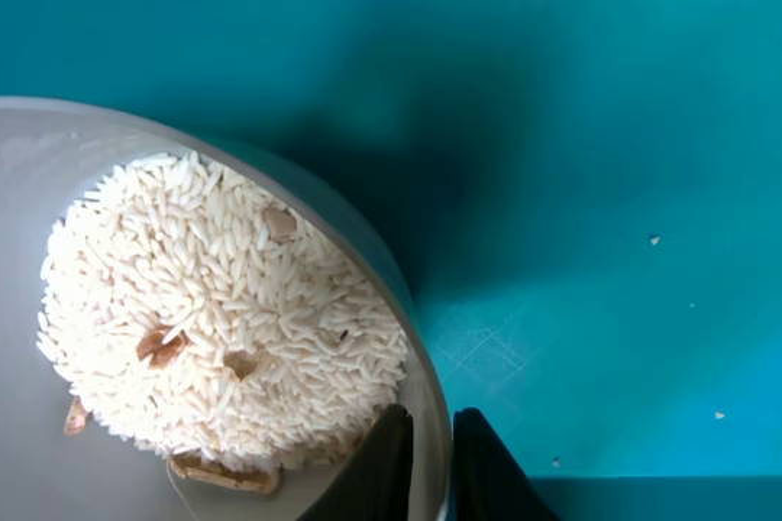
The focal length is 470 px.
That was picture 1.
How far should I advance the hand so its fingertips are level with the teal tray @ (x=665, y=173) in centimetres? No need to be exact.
about 3cm
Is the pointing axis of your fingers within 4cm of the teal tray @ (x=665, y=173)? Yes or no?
no
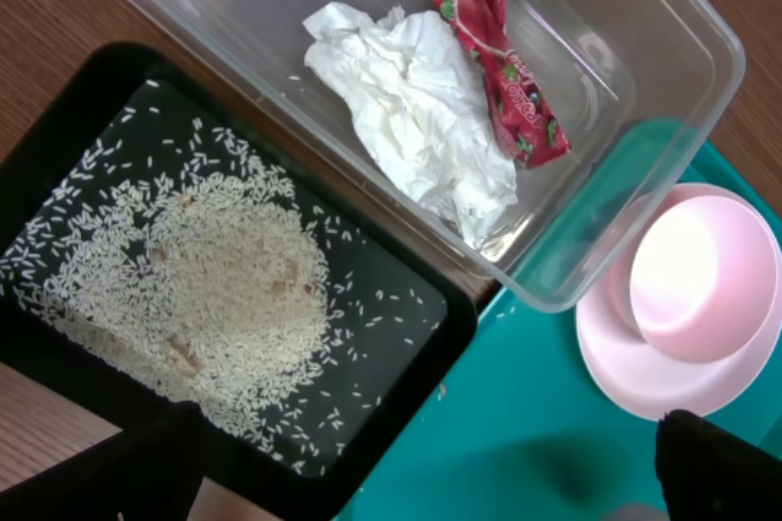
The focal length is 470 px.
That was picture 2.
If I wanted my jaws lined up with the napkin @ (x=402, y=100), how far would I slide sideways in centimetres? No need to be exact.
2cm left
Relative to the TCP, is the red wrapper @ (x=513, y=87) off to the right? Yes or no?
yes
